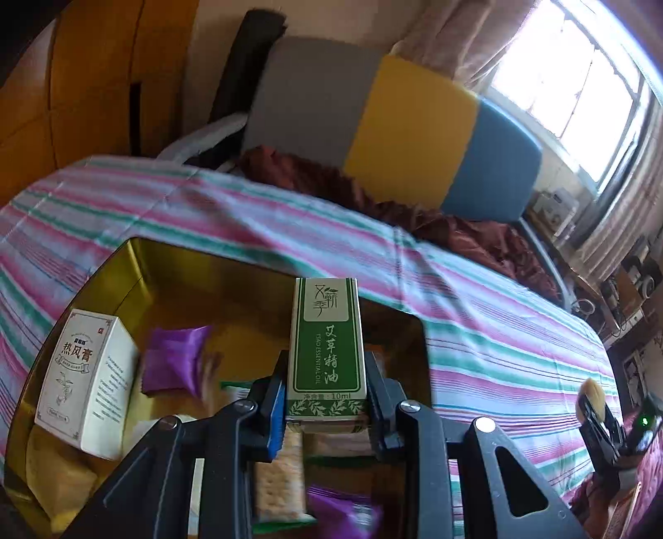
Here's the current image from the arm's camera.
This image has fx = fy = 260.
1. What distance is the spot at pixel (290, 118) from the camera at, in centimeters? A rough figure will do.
71 cm
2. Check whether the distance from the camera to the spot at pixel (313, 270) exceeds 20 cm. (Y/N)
Y
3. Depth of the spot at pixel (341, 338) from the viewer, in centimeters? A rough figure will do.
10 cm
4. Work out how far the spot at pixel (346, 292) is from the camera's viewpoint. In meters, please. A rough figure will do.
0.12 m
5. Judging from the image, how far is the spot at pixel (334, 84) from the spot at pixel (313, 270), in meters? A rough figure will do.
0.74 m
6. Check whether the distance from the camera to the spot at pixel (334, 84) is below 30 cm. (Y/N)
N
